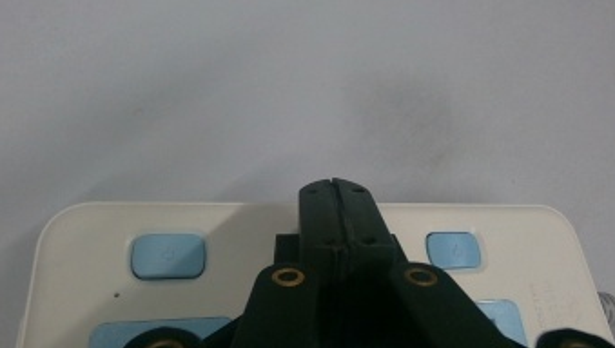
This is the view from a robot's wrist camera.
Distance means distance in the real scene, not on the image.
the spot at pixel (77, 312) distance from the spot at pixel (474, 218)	12 cm
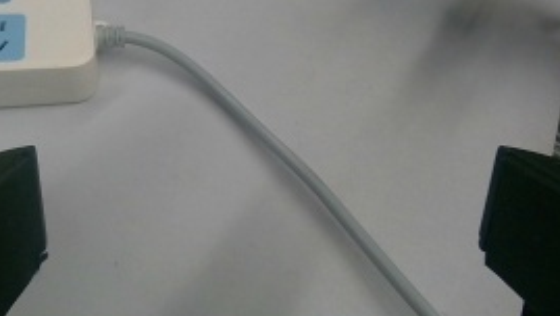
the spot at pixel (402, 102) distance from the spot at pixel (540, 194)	22 cm
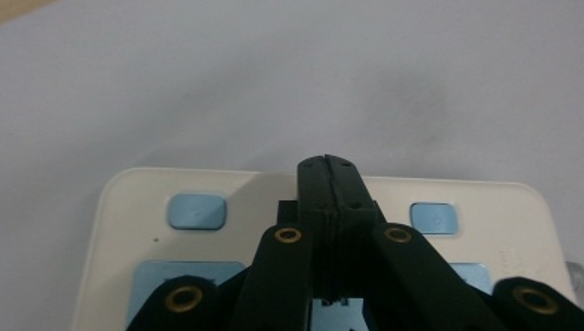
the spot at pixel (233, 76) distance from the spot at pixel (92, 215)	9 cm
